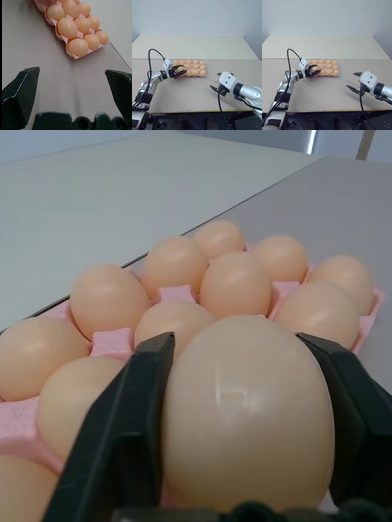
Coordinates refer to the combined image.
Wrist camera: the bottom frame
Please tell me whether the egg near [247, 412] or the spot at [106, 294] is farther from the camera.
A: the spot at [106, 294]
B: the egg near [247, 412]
A
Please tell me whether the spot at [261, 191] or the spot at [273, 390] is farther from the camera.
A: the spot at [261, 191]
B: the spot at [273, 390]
A
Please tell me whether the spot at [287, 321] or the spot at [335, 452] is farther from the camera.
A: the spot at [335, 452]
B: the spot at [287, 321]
B
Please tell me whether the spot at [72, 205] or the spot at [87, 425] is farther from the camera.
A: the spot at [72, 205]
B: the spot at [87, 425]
A
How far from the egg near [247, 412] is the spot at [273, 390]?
0.7 cm.
